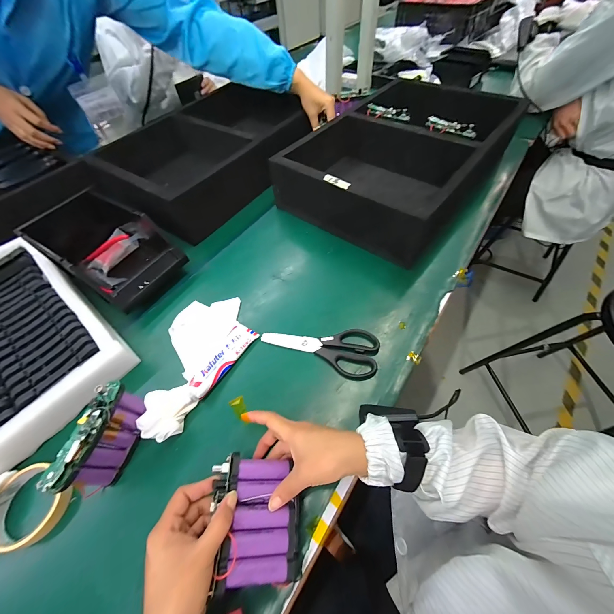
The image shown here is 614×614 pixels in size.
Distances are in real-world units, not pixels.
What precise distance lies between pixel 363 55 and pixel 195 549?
1.319 m

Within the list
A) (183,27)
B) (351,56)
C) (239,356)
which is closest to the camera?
(239,356)

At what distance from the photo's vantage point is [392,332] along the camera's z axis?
0.435m

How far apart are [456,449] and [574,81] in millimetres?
1041

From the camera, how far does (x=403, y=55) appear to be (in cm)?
106.1

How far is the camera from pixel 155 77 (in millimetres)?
865

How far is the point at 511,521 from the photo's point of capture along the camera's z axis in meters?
0.247

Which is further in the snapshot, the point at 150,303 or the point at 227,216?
the point at 227,216

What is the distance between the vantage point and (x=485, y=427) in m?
0.285

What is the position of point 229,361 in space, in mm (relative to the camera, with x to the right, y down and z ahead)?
(-124, 88, 418)

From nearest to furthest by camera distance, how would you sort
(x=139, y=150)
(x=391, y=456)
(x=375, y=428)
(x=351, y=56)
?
1. (x=391, y=456)
2. (x=375, y=428)
3. (x=139, y=150)
4. (x=351, y=56)

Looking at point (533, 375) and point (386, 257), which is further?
point (533, 375)

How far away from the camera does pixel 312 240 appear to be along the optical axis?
577mm

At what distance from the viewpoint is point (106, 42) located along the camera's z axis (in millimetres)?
828

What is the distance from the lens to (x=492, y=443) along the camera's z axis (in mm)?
270

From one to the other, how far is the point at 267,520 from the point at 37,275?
2.023 feet

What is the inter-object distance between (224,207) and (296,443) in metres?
0.554

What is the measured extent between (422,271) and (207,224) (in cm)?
48.1

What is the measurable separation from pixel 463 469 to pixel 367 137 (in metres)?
0.724

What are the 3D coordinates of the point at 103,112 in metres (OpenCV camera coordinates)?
(-0.543, -0.521, 0.697)

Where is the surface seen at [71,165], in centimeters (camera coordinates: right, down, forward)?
(-54.2, -32.4, 59.9)

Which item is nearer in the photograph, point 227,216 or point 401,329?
point 401,329

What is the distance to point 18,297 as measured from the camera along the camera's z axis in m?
0.486
